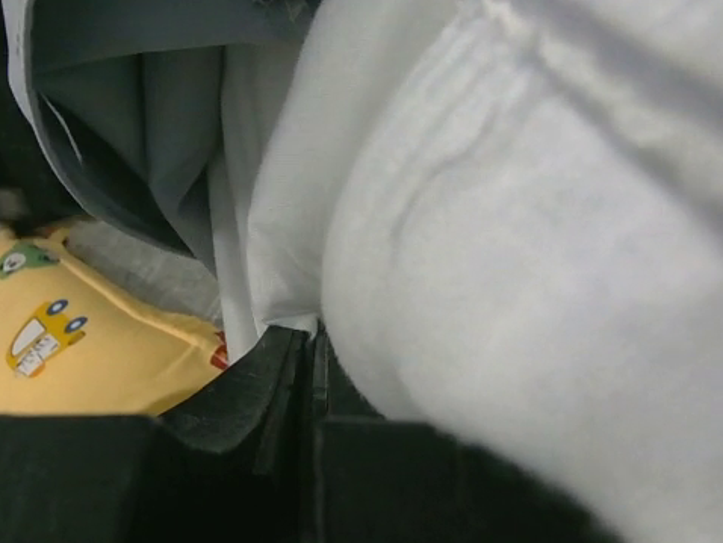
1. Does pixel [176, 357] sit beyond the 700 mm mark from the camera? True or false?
False
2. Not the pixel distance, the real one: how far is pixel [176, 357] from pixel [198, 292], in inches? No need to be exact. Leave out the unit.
5
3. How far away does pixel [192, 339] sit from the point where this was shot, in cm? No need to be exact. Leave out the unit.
39
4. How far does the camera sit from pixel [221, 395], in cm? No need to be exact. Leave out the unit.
9
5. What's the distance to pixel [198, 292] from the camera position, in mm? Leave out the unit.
486
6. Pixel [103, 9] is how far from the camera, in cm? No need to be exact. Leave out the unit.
12
